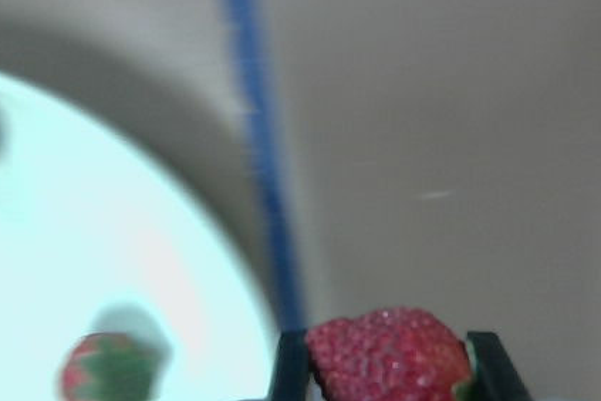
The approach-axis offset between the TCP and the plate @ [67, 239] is 5.7 cm.
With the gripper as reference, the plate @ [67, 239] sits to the left.
